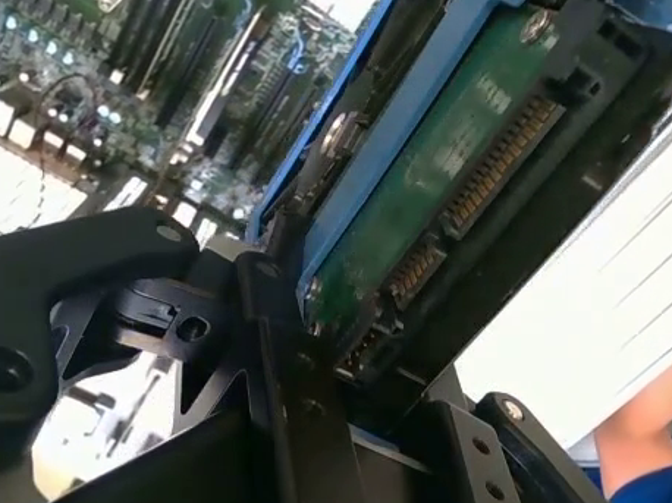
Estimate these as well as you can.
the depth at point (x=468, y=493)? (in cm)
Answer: 8.1 cm
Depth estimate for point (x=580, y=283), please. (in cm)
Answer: 52.2 cm
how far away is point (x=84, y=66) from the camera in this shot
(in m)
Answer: 0.411 m
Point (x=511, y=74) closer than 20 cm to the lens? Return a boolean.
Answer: true
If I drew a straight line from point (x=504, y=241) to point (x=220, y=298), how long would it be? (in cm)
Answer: 5.0 cm
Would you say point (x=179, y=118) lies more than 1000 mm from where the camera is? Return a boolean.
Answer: false
